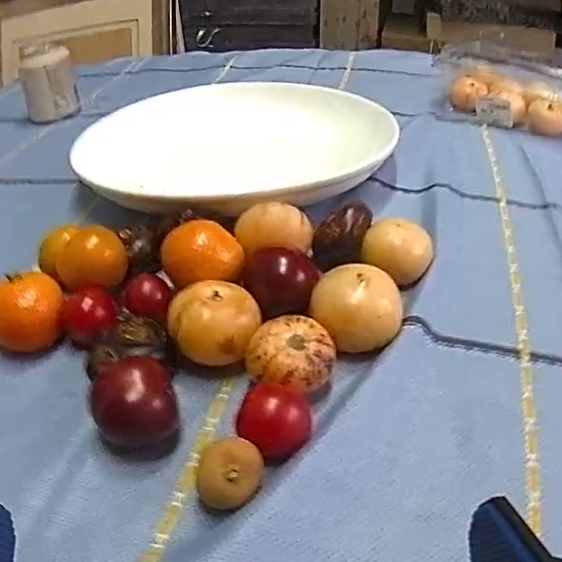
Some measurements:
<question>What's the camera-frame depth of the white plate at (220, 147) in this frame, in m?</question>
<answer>It's about 0.460 m away.</answer>
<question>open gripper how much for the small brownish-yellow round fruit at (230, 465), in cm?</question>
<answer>Approximately 2.4 cm.</answer>
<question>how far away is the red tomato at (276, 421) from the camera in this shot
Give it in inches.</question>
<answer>8.8 in from the camera.</answer>
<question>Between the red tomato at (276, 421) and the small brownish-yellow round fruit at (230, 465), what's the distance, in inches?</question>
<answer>Looks like 1.1 in.</answer>
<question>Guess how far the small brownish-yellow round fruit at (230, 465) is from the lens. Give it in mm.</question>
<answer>It's roughly 207 mm from the lens.</answer>
